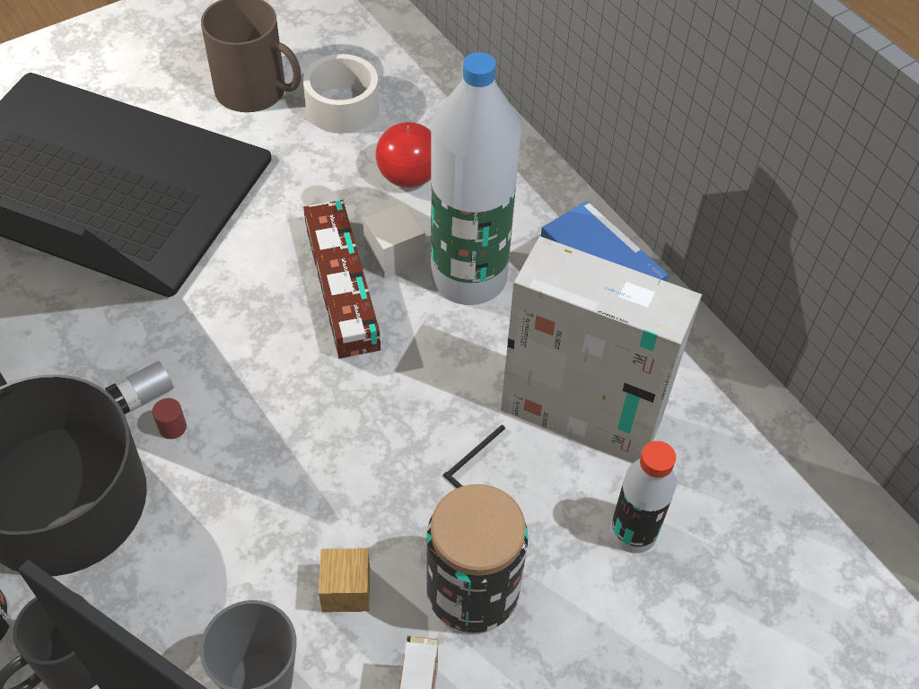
When you look at this photo, can you tell me which of the two, the laptop at (116, 183) or the bottle at (644, 499), is positioned farther away from the camera that took it? Answer: The laptop.
What's the z-distance of pixel (214, 419) from the camera? In inches, please. Answer: Approximately 47.0 inches.
From the camera, how far is the mug at (248, 63)? In inches, please. Answer: Estimated at 54.9 inches.
which is nearer, pixel (300, 495) or pixel (163, 674) Answer: It's pixel (163, 674).
Is pixel (529, 372) at less than 91 inches from the camera? Answer: yes
How far is the laptop at (116, 183) from the bottle at (644, 499)? In inches, please. Answer: Somewhere around 29.2 inches.
So how far away from us is pixel (59, 252) in this picture? In inches, please. Answer: About 50.0 inches.
